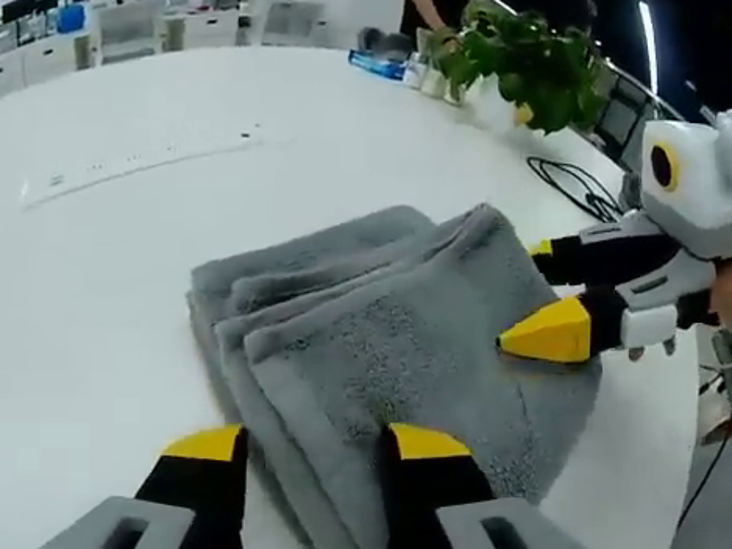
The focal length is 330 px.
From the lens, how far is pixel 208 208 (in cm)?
22.9

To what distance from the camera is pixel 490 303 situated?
0.163 m

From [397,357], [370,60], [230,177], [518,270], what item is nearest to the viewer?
[397,357]

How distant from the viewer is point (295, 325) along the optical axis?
0.415 feet

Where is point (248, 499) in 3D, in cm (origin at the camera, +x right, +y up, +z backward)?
(-4.8, -9.8, -11.2)

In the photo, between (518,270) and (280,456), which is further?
(518,270)

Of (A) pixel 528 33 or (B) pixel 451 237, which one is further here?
(A) pixel 528 33

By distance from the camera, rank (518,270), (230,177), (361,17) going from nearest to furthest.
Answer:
(518,270)
(230,177)
(361,17)

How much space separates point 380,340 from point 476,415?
5.5 centimetres

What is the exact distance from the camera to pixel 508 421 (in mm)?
129

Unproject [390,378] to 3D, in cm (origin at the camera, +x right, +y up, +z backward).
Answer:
(1.0, -4.0, -12.5)

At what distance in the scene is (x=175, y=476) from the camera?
65 millimetres

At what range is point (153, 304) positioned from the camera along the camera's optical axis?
0.162 metres

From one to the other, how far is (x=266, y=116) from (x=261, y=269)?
0.966 feet

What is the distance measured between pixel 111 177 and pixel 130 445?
0.788 ft

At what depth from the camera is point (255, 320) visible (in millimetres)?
130

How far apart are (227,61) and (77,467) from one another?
74.2 centimetres

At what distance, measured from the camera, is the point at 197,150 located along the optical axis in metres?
0.283

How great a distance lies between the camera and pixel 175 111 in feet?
1.112

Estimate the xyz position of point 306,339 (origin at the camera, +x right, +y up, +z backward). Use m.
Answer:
(-0.023, -0.025, -0.124)

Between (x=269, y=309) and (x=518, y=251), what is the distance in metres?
0.139

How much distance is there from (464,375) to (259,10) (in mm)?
2785

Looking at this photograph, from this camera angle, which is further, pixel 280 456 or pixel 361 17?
pixel 361 17
